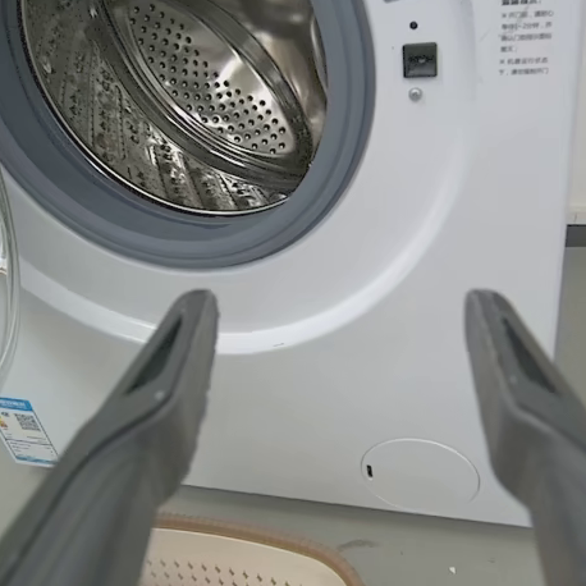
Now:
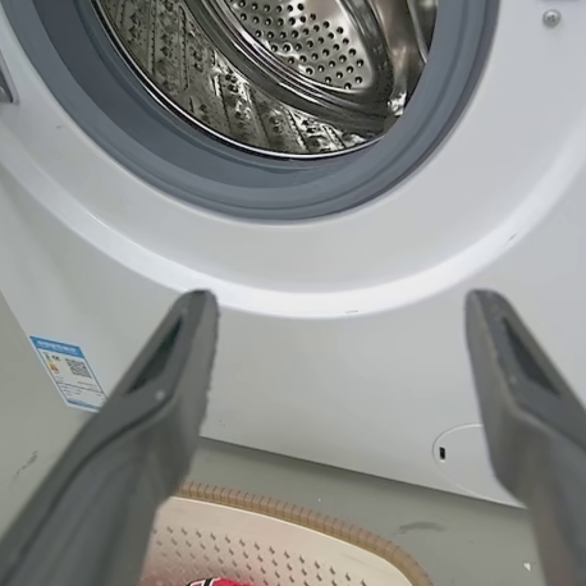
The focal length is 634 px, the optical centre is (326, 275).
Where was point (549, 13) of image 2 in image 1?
[413, 90]
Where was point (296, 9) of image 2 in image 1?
[222, 86]
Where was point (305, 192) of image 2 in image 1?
[232, 242]
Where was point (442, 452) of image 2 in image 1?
[369, 469]
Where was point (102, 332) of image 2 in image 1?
[51, 382]
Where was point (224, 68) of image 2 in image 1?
[159, 139]
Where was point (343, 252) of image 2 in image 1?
[268, 293]
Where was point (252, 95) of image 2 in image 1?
[185, 162]
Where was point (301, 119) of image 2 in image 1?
[231, 182]
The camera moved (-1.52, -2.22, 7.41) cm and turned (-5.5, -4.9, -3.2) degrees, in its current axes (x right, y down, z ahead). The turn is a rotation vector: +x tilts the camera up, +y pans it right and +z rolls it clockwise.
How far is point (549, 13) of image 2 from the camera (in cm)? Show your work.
In image 1: (413, 90)
Lens distortion: small
Corrected for the turn = (413, 90) rotated by (5.5, 4.9, 3.2) degrees = (486, 25)
Disparity in x = 486 - 549 = -63 px
Pixels from centre = 486 - 326 = 160 px
Depth = (focal length · move right - pixels from centre · move ahead) / disparity = (634 · (-1.52) - 160 · 7.41) / (-63) = (-963.68 - 1185.6) / (-63) = -2149.28 / (-63) = 34.1 cm
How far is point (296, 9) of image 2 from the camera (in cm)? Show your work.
In image 1: (222, 86)
Lens distortion: small
Corrected for the turn = (222, 86) rotated by (5.5, 4.9, 3.2) degrees = (287, 16)
Disparity in x = 287 - 296 = -9 px, too small to triangulate
Depth ≈ 76.4 cm
